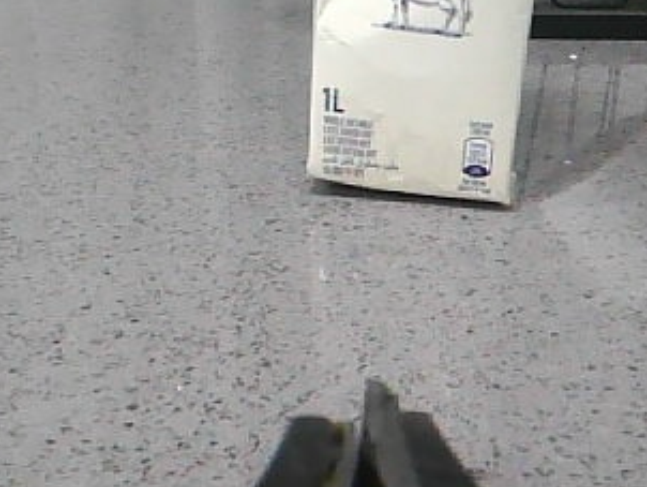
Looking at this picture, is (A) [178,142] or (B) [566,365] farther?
(A) [178,142]

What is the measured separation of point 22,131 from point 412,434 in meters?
0.36

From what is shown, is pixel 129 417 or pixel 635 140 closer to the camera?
pixel 129 417

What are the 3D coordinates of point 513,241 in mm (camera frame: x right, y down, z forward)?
(63, -1, 349)

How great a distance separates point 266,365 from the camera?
0.28 m

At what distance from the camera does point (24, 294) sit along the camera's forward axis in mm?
315

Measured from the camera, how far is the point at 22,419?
0.845 feet

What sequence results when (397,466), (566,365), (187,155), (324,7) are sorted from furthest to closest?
(187,155) > (324,7) > (566,365) > (397,466)

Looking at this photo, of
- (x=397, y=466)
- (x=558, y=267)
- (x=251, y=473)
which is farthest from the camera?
(x=558, y=267)

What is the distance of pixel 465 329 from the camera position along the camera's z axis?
0.973 feet

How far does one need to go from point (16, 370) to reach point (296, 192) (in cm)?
13.9

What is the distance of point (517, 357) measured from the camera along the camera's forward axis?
0.927 ft

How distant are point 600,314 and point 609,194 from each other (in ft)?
0.30

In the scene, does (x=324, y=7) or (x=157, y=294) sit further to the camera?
(x=324, y=7)

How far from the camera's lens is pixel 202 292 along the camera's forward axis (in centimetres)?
31.6

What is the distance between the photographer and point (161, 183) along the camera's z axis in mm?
394

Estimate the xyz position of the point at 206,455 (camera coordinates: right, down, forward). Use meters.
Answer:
(-0.027, 0.049, 0.245)

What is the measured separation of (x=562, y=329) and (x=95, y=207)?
171 mm

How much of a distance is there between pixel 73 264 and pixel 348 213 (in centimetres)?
9.6

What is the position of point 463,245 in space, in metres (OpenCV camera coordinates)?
(0.046, 0.001, 0.345)

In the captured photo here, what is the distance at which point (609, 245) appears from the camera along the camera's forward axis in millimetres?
345

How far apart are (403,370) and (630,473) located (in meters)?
0.07

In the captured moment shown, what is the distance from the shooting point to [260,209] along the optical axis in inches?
14.64
